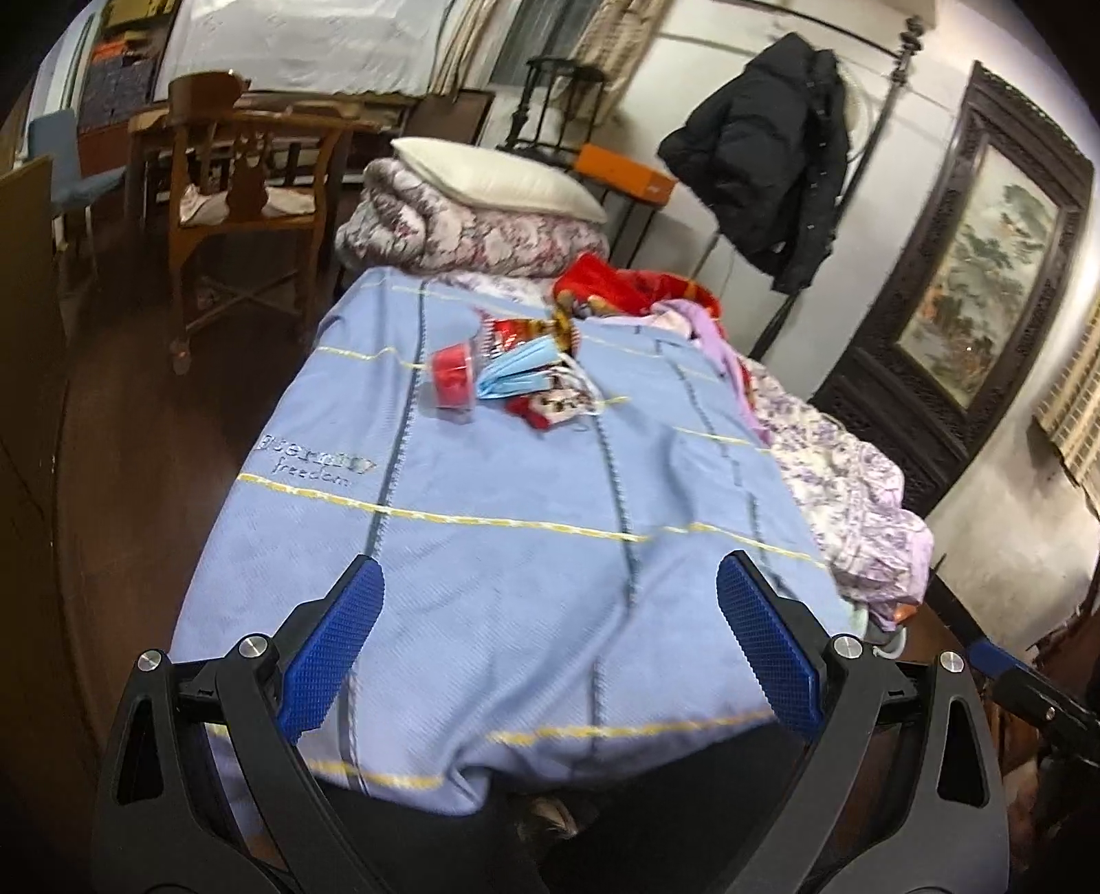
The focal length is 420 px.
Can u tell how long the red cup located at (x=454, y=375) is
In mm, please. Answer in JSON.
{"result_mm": 50}

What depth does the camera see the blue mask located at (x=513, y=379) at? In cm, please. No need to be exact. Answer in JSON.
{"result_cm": 34}

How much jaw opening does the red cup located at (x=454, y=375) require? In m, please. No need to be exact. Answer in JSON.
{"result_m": 0.03}

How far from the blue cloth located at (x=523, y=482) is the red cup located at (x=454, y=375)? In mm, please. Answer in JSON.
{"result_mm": 93}

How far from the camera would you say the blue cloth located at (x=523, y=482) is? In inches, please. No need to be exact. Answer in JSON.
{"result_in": 12}

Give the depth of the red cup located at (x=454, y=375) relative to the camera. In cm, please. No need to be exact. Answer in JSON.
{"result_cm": 31}

